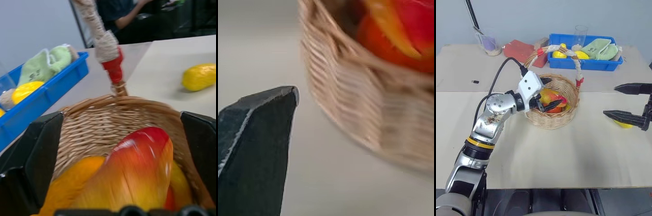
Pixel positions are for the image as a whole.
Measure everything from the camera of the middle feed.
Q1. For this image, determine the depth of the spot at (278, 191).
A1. 3.6 inches

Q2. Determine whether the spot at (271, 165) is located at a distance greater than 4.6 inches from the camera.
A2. no

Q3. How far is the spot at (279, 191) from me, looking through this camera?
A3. 3.7 inches

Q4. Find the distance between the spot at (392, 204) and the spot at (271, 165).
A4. 8.0 inches

